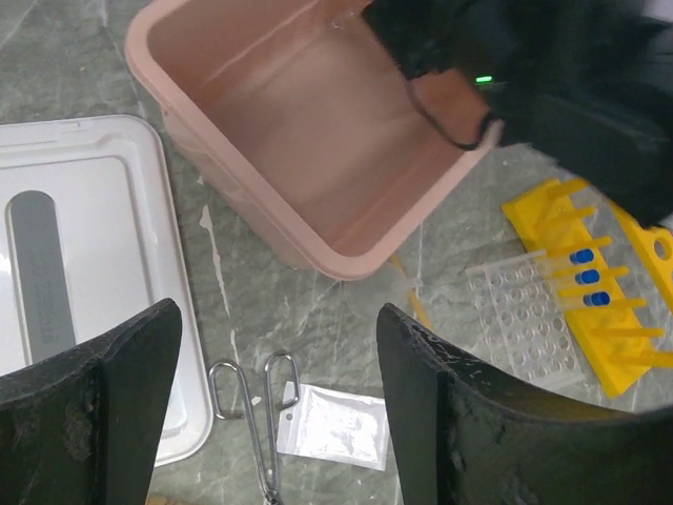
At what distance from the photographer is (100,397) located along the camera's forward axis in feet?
0.27

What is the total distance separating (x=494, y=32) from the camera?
0.23 meters

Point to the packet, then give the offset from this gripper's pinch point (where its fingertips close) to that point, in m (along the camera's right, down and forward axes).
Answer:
(335, 424), offset (0.018, 0.131, 0.247)

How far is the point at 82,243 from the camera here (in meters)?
0.35

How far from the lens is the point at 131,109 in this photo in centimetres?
39.3

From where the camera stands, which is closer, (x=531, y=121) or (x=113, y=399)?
(x=113, y=399)

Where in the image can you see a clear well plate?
(531,316)

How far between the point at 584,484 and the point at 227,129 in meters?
0.41

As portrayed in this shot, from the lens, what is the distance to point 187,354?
35.8 cm

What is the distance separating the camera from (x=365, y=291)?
43.7 centimetres

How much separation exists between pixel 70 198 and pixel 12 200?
0.04 m

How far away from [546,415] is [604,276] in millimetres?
460

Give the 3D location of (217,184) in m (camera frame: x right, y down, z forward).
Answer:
(-0.102, -0.058, 0.380)

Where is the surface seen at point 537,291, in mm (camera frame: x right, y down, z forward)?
(198, 39, 466)

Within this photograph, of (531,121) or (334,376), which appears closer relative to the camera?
(531,121)

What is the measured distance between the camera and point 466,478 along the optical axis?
7.4 cm

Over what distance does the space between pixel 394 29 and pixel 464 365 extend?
27.4 centimetres

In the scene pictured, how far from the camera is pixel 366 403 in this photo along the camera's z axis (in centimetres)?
40.3

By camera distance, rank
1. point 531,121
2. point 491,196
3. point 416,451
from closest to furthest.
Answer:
point 416,451 → point 531,121 → point 491,196
